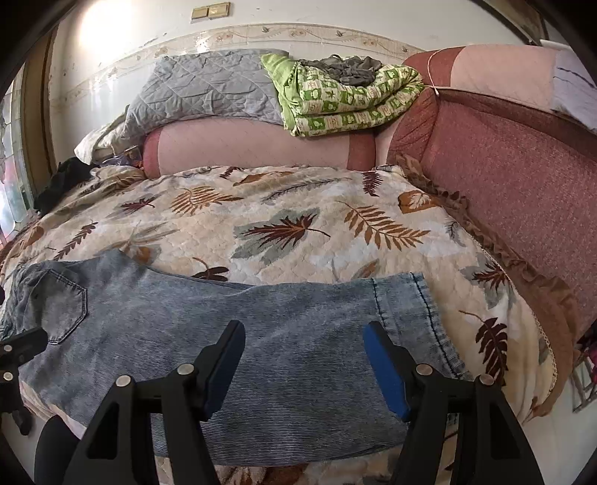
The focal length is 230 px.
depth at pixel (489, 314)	21.7 centimeters.
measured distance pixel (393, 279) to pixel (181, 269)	26.2 centimeters.
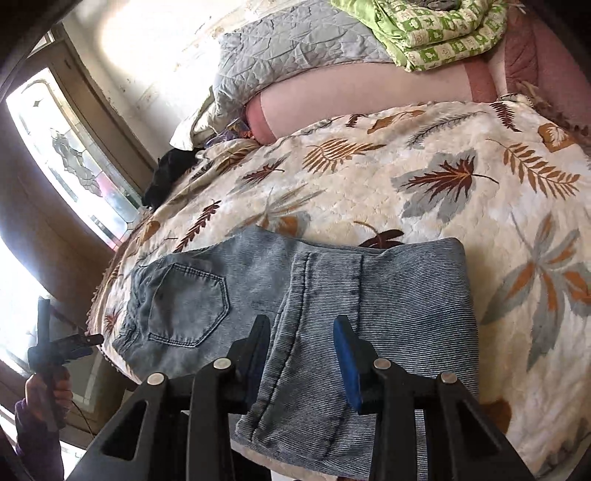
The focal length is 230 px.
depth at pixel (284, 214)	33.0 centimeters.
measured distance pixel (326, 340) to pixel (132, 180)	141.0 centimeters.
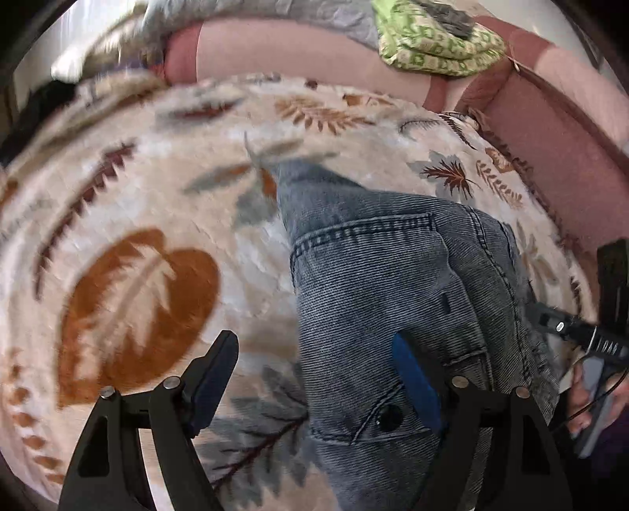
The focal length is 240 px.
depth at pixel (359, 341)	10.5 centimeters.
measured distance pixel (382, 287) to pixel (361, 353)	3.4 centimeters.
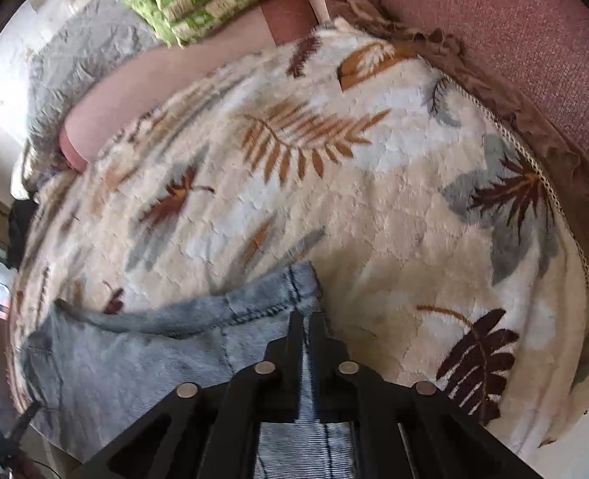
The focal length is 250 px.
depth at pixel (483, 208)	15.0 centimeters.
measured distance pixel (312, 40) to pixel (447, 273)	48.8 centimeters.
